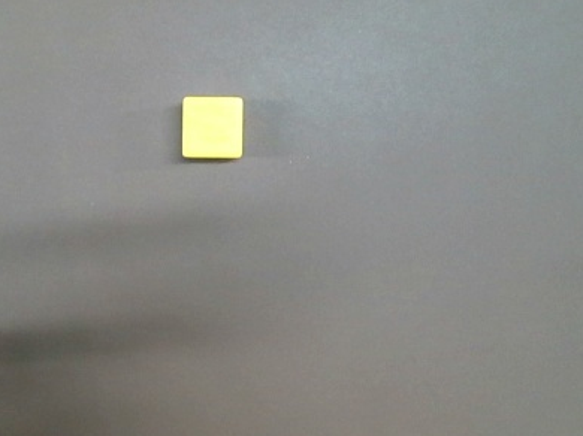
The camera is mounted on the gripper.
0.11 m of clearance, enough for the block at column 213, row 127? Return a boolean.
True
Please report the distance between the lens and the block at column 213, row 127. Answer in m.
About 0.483 m
